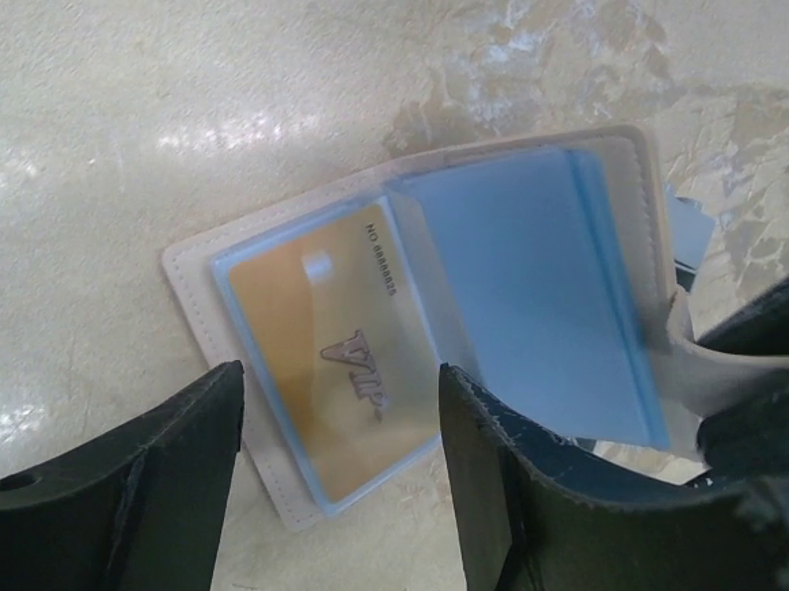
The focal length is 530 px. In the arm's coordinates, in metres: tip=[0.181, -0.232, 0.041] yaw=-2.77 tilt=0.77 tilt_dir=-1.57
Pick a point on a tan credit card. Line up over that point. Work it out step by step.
Tan credit card: at (327, 300)
Where the gripper would land: (314, 352)
Gap right in the image: about 0.004 m
Gap up in the image: about 0.017 m
Image right, in the arm's axes = (cos(yaw), sin(yaw)) = (cos(-2.77), sin(-2.77)) = (-0.932, -0.363)
Image up, in the arm's axes = (-sin(yaw), cos(yaw)) = (0.363, -0.932)
Move = gap right * image right + gap up * image up = 0.004 * (-0.932, -0.363) + 0.017 * (0.363, -0.932) = (0.002, -0.017) m
Target = tip + move = (0.181, -0.232) + (0.002, -0.017) = (0.183, -0.249) m
Distance to move = sqrt(0.002^2 + (-0.017)^2) = 0.017 m
Lined up to begin with (within 0.02 m)? 0.017 < 0.02, so yes
